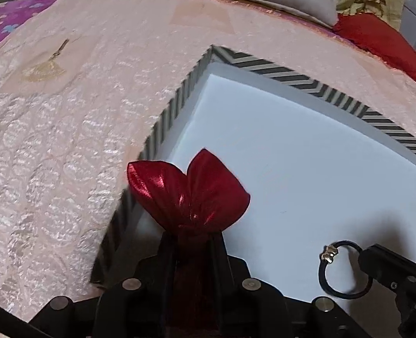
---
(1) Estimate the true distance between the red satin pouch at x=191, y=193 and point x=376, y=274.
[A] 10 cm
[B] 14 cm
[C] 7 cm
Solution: B
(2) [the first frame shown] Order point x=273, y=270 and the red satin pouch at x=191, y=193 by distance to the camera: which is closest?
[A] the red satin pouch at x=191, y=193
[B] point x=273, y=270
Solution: A
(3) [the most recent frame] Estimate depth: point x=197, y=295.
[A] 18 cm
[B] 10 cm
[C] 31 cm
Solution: B
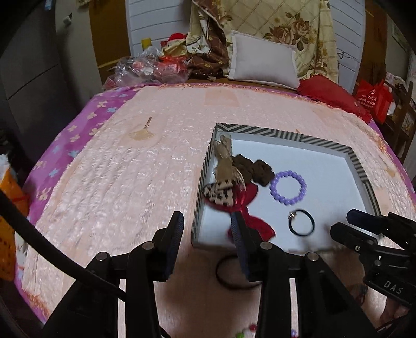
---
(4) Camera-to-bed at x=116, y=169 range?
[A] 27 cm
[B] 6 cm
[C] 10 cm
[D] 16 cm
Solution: A
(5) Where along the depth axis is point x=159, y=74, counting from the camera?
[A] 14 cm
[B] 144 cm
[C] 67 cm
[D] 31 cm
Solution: C
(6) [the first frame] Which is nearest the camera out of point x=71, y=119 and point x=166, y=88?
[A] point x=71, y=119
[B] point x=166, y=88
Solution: A
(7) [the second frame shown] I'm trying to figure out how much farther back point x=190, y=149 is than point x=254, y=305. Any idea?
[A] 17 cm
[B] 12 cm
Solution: A
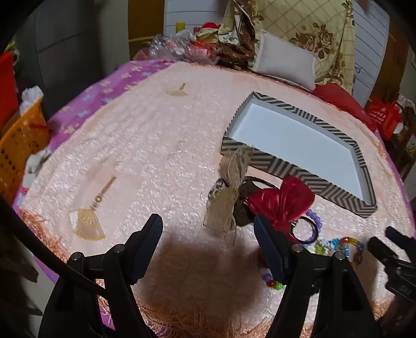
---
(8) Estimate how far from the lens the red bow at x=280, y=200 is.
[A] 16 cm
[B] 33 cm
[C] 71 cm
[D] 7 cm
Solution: A
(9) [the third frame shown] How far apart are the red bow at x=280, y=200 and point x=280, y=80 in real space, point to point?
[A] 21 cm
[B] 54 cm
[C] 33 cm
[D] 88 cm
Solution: D
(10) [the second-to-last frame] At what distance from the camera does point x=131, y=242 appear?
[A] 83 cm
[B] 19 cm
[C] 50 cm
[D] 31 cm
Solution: B
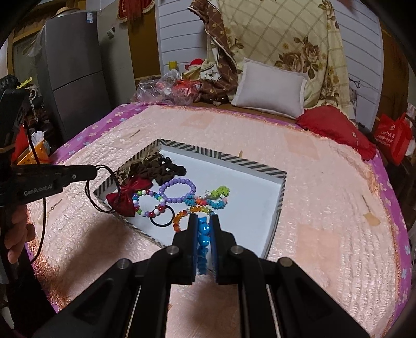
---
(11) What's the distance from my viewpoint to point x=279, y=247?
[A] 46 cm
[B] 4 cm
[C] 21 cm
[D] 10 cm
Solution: C
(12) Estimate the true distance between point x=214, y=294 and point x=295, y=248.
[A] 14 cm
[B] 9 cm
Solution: A
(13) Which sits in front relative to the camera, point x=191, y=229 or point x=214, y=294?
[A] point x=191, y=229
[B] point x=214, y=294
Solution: A
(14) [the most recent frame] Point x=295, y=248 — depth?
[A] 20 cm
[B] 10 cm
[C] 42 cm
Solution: A
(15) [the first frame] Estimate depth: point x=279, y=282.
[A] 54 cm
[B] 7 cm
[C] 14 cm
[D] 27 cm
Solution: C
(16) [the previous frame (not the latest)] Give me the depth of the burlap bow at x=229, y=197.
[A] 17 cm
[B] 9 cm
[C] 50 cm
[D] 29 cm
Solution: A
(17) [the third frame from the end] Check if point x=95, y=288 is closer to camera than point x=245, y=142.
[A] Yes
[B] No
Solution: A
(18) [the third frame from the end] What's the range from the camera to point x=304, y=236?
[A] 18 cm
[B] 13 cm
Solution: A
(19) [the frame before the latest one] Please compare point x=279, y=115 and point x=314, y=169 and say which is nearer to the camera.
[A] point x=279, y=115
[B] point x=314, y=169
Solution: B
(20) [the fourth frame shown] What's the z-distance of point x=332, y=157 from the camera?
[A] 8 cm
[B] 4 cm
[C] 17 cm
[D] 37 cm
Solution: D
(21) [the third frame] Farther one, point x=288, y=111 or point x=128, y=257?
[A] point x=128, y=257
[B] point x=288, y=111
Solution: B
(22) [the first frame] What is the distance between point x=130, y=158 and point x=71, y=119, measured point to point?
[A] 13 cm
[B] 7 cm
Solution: B
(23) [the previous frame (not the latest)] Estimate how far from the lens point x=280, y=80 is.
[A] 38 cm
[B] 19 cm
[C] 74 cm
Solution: C
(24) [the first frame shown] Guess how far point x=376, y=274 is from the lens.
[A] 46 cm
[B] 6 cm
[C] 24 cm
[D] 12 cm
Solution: D
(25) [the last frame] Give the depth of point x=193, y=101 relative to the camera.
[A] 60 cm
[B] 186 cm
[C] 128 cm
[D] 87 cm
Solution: D
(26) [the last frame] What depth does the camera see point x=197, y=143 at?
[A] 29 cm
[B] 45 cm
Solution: B
